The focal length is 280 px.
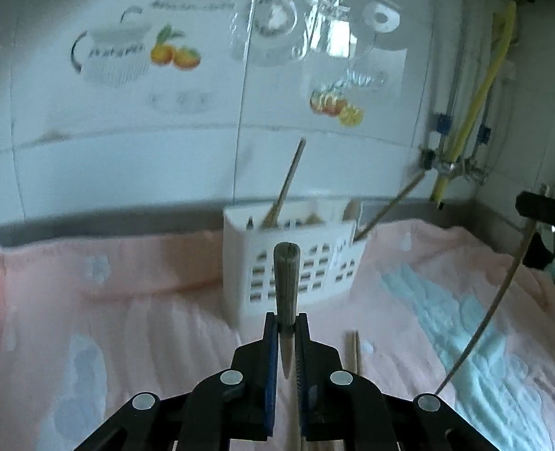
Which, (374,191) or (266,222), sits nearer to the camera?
(266,222)

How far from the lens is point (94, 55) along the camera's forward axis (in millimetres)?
250

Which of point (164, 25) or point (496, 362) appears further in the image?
point (496, 362)

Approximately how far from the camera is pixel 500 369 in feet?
0.95

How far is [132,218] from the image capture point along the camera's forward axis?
355mm

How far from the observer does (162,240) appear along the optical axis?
36.2 centimetres

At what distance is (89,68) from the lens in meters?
0.26

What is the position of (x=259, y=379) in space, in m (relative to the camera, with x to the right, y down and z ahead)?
(-0.005, 0.044, 0.073)

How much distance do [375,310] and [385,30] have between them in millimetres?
457

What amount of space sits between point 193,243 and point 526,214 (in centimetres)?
37.7

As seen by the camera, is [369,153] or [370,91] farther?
[369,153]

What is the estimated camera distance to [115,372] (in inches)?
9.88

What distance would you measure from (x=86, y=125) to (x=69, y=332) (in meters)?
0.27

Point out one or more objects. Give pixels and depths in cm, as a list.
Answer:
- pink quilted cloth [136,303]: 35.0 cm
- thin wooden chopstick [287,183]: 34.5 cm

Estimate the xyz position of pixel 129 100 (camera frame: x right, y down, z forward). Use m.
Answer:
(-0.187, -0.161, 0.299)

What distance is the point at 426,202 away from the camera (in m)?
0.56

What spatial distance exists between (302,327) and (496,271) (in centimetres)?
61.3

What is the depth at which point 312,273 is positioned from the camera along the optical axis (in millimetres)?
345
